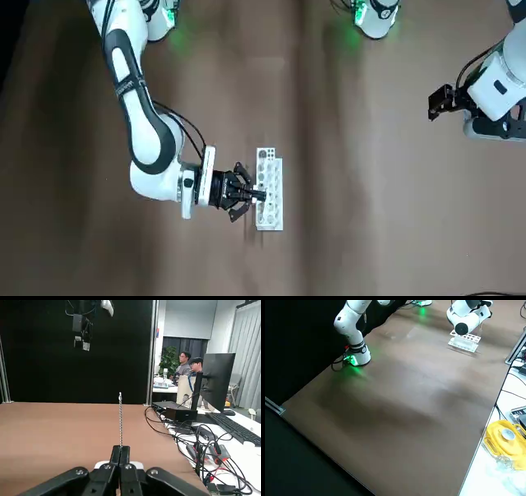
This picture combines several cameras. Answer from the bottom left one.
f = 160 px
The spot at x=209, y=365 is more remote from the camera than the spot at x=241, y=457 by 0.40 metres.
The spot at x=145, y=331 is more remote from the camera than the spot at x=105, y=418 by 0.18 metres.
Looking through the camera, the spot at x=145, y=312 is about 1.17 metres away.
The camera depth at the spot at x=154, y=326 is 1.20 metres.
In camera coordinates, the spot at x=37, y=382 has a depth of 1.24 metres.
